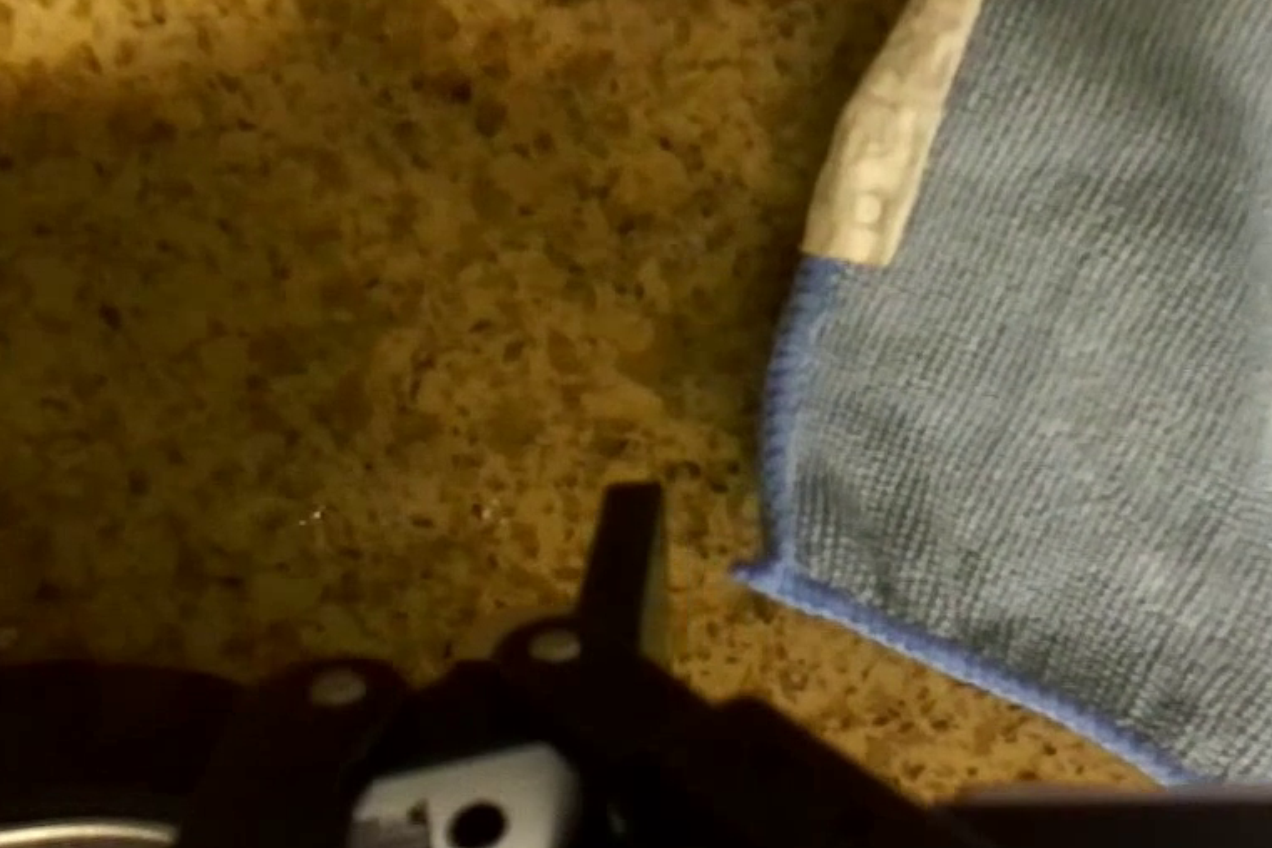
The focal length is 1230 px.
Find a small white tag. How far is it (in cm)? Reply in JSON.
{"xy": [896, 106], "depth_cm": 16.9}
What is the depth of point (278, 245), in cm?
18.5
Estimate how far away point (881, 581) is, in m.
0.190
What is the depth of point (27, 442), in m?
0.189
